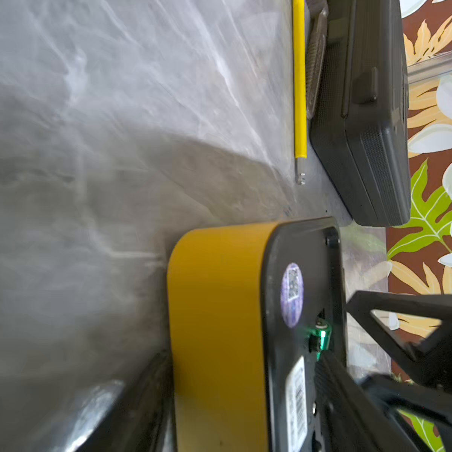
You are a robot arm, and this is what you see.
How far away from the viewer does the paper barcode label at column 295, row 385 sit? Answer in a sentence. Answer: The distance between the camera and the paper barcode label at column 295, row 385 comes out to 9.0 centimeters.
Fingertips to the black case at column 358, row 130, what's the distance? Answer in a sentence. Answer: From the fingertips, the distance to the black case at column 358, row 130 comes to 18.2 centimeters.
To get the tool pointing straight at the paper barcode label at column 295, row 385, which way do I go and by how much? Answer in a sentence. Answer: The planar move that aligns the end effector with the paper barcode label at column 295, row 385 is 1.9 centimeters to the right and 0.0 centimeters down.
